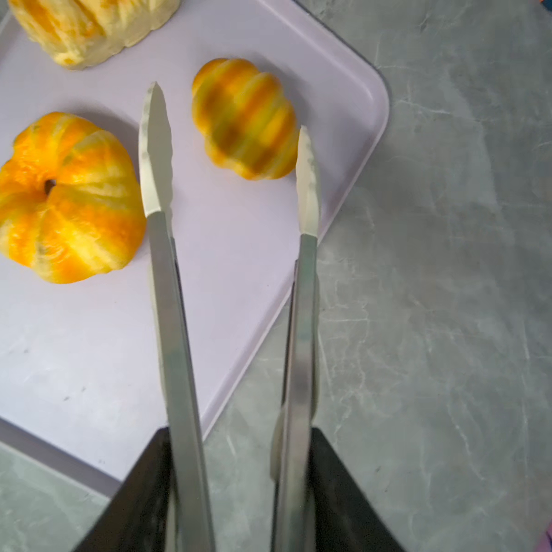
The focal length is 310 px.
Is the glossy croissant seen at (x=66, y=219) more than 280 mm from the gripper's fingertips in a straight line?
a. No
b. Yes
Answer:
a
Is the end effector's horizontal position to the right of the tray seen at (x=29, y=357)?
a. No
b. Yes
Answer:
b
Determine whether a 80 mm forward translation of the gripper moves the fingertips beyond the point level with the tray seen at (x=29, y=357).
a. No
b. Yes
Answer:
a
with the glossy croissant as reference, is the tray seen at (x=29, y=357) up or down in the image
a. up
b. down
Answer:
b
